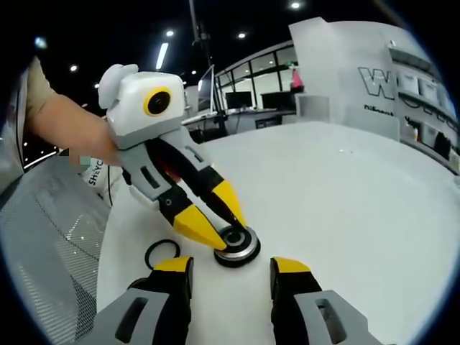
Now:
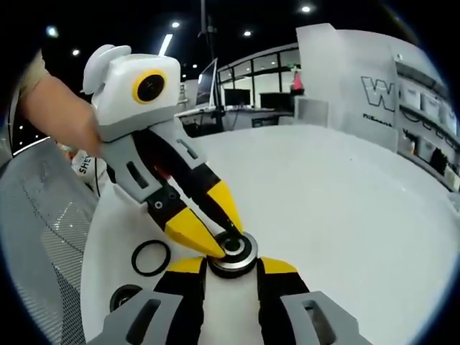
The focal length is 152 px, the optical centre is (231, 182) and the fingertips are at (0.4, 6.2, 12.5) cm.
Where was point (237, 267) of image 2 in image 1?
[238, 256]
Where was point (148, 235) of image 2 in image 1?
[159, 235]
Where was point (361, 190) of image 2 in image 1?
[362, 180]
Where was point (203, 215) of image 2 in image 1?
[208, 211]
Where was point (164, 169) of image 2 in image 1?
[175, 172]
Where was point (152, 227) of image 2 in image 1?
[163, 226]
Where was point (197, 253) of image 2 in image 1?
[202, 245]
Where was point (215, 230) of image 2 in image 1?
[219, 224]
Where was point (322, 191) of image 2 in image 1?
[322, 185]
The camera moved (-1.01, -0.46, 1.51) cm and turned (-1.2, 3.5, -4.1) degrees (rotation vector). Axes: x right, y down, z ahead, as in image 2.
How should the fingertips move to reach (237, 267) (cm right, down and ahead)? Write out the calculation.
Same point in image 1: (238, 256)
Lens distortion: too large to triangulate
Depth ≈ 10.1 cm
Right of the camera ≈ 0.5 cm
Down from the camera ≈ 6.3 cm
From the fingertips = (right, down, depth) - fingertips = (0.5, 6.3, 10.1) - (0.4, 6.2, 12.5) = (0.1, 0.1, -2.4) cm
Would closing now pinch that exact spot? yes
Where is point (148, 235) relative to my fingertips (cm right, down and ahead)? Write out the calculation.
Same point in image 1: (159, 235)
Lens distortion: too large to triangulate
Depth ≈ 15.0 cm
Right of the camera ≈ -9.6 cm
Down from the camera ≈ 6.1 cm
From the fingertips = (right, down, depth) - fingertips = (-9.6, 6.1, 15.0) - (0.4, 6.2, 12.5) = (-10.0, -0.1, 2.5) cm
Would closing now pinch that exact spot? no
